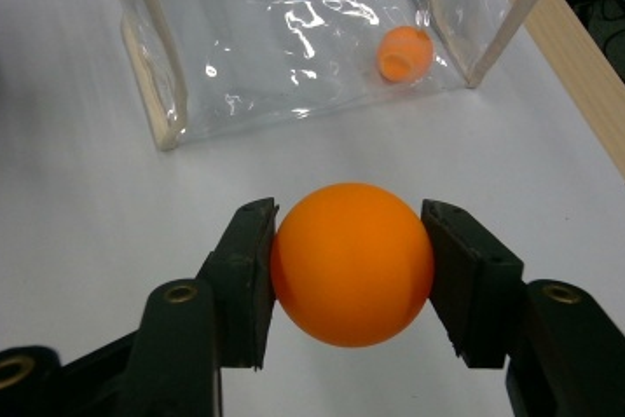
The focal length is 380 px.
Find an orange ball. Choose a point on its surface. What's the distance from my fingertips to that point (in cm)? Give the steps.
Where the fingertips would meet: at (346, 229), depth ≈ 11.2 cm
Orange ball: at (405, 46), depth ≈ 26.4 cm
Forward = object depth - fingertip depth = 26.4 - 11.2 = 15.2 cm
Right of the fingertips ≈ 5.3 cm
Down from the fingertips ≈ -11.9 cm
Straight-line distance = sqrt(forward^2 + right^2 + down^2) = sqrt(15.2^2 + 5.3^2 + (-11.9)^2) = 20.0 cm
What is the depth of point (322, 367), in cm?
21.6
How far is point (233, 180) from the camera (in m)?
0.245
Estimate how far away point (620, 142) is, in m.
0.342
